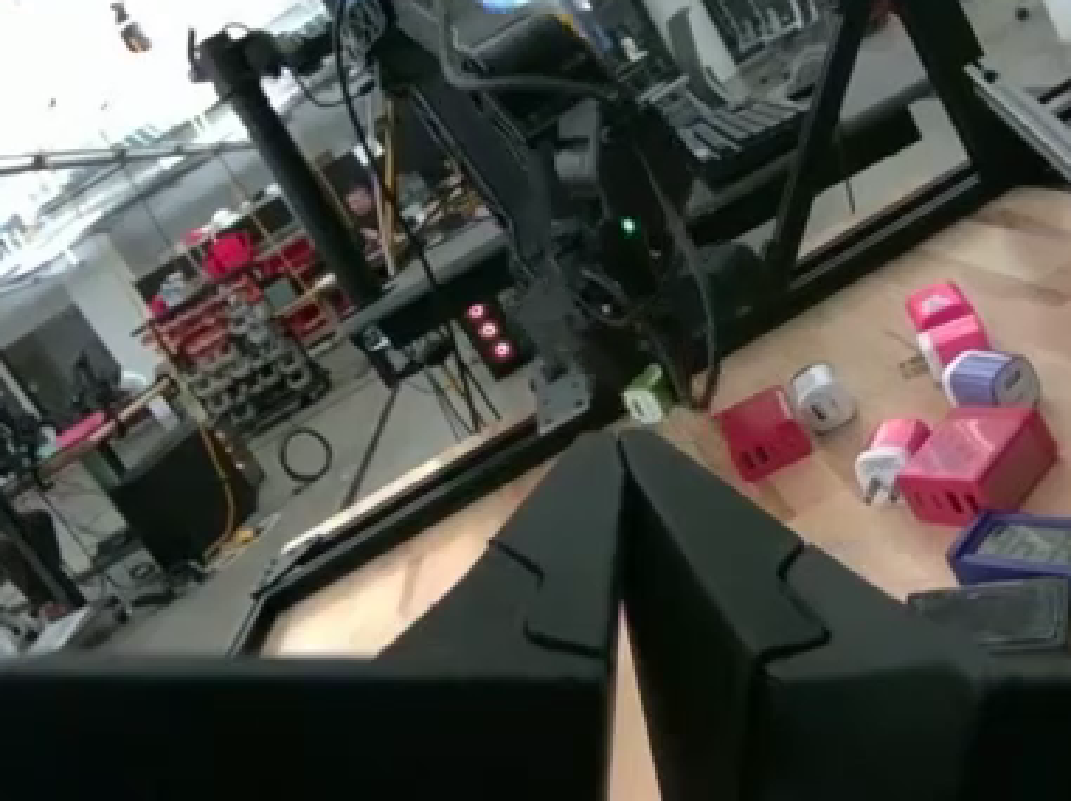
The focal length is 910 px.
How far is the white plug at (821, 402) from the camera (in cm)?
53.5
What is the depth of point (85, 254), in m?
5.145
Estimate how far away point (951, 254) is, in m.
0.695
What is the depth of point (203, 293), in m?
5.226
